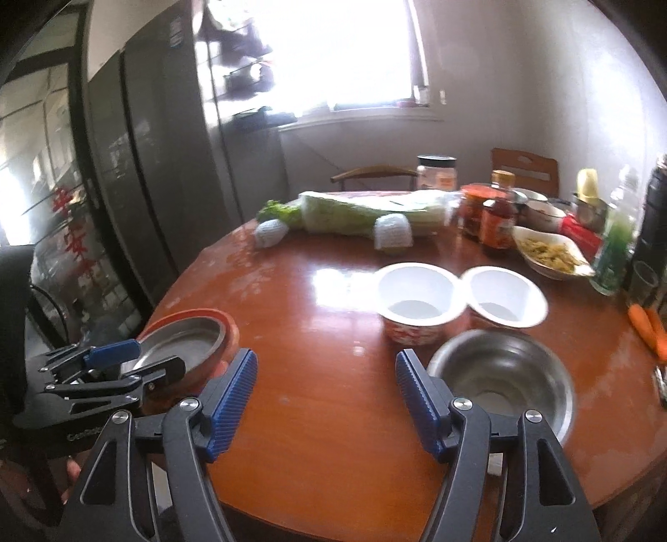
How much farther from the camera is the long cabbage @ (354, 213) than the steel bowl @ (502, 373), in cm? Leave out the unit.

25.2

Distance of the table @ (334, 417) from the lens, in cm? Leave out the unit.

21.3

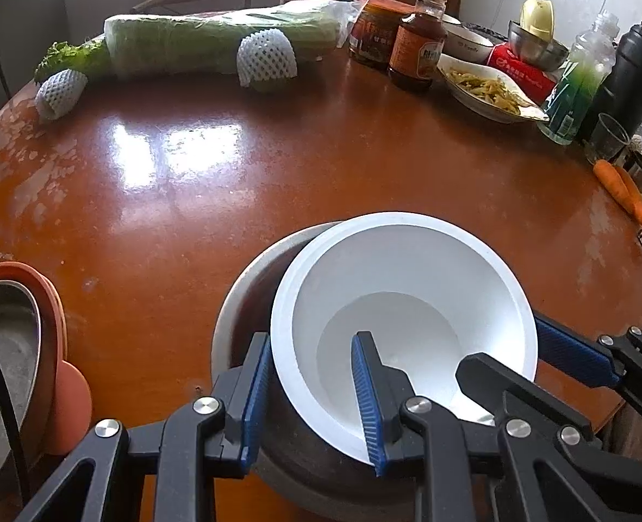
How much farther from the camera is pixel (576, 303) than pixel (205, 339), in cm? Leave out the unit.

5.2

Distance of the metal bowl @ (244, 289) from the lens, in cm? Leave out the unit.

14.3

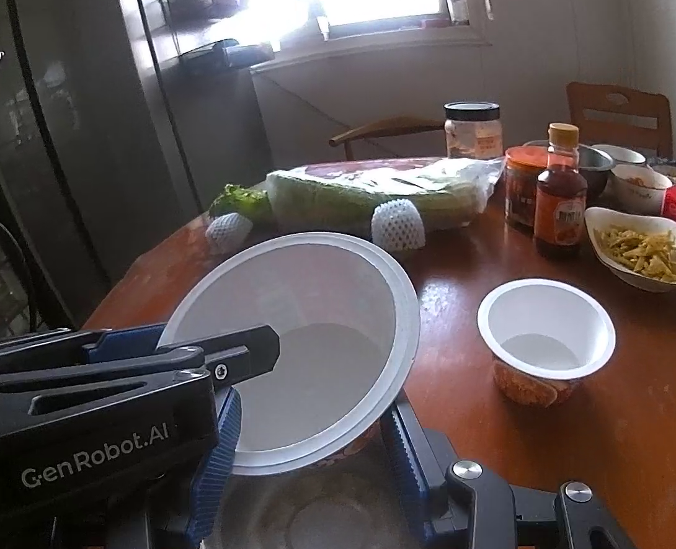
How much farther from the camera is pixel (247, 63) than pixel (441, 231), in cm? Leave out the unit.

55.4

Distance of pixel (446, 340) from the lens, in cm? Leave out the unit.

32.5

